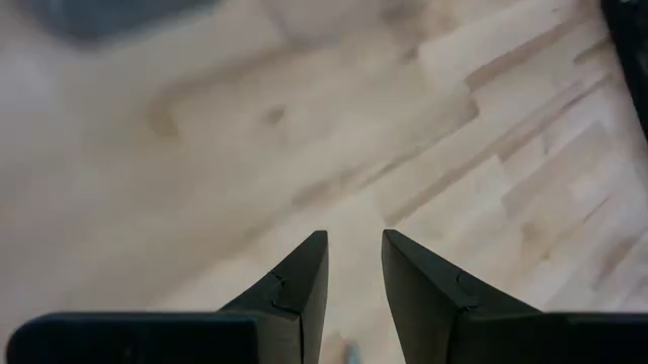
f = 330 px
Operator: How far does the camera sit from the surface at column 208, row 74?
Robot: Its depth is about 23.0 cm.
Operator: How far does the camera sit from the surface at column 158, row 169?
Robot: Its depth is about 21.2 cm.
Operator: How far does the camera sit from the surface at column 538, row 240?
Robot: Its depth is about 36.0 cm.
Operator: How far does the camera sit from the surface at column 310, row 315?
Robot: Its depth is about 6.5 cm.
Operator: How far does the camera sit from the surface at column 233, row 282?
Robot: Its depth is about 22.8 cm.
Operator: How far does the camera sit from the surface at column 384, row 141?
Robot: Its depth is about 28.5 cm.
